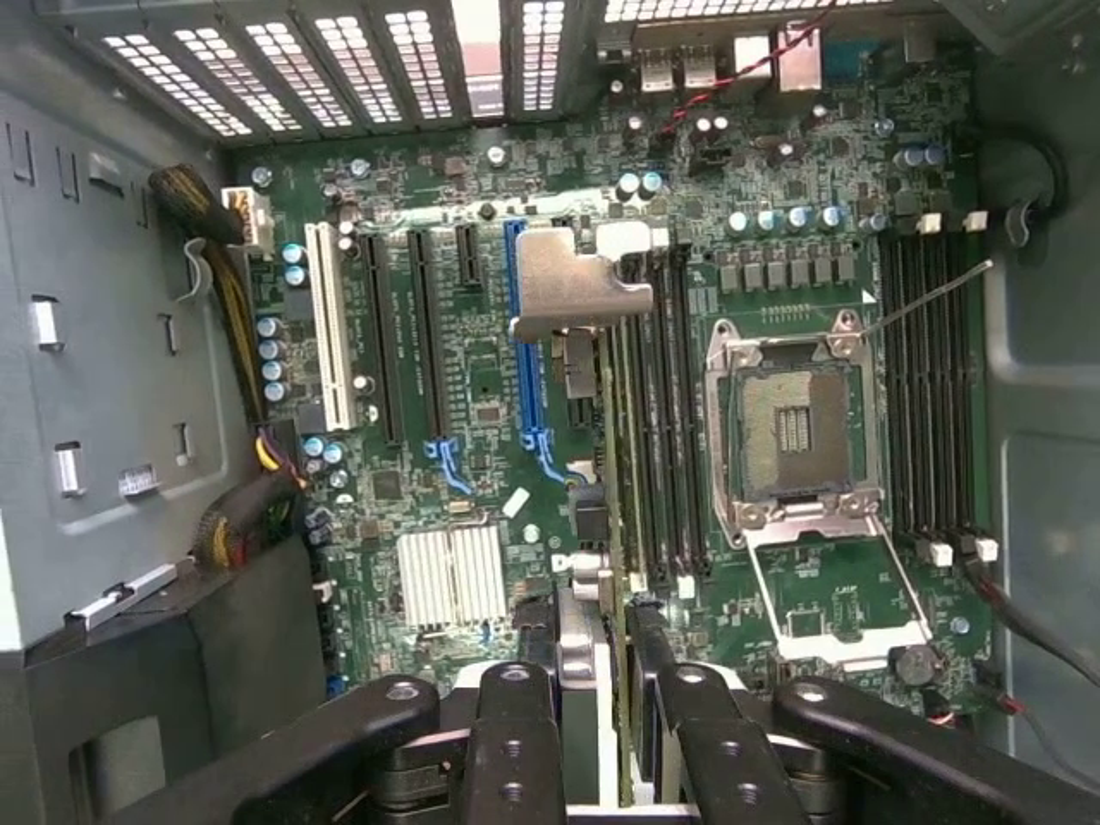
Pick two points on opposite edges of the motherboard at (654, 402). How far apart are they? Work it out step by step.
True size ~ 30.4 cm
Opposite edges: (300, 435), (982, 372)
Size in pixels = sqrt((982 - 300)**2 + (435 - 372)**2) = 685 px
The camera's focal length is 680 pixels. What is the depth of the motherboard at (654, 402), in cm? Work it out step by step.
Distance = focal length * true size / size in pixels = 680 * 30.4 / 685 = 30.2 cm
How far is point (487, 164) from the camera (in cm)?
29.0
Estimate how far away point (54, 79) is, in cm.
18.5
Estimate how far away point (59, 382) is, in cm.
17.6
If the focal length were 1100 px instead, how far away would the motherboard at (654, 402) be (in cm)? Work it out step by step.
Distance = focal length * true size / size in pixels = 1100 * 30.4 / 685 = 48.8 cm
